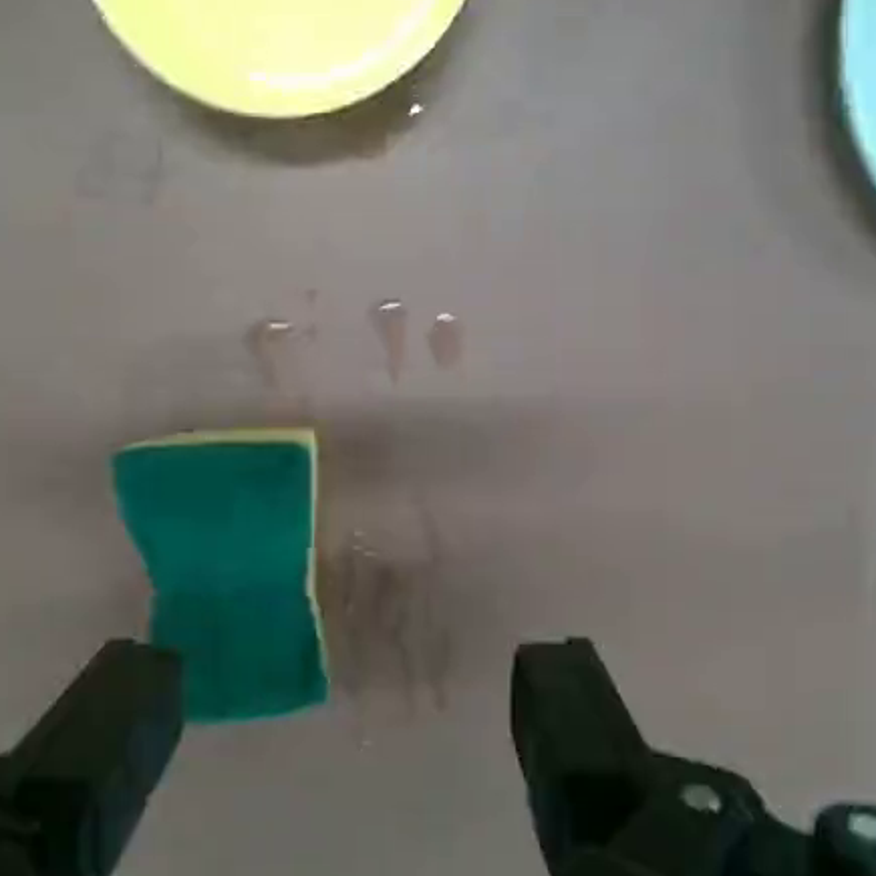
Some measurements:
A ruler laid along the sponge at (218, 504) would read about 10 centimetres.
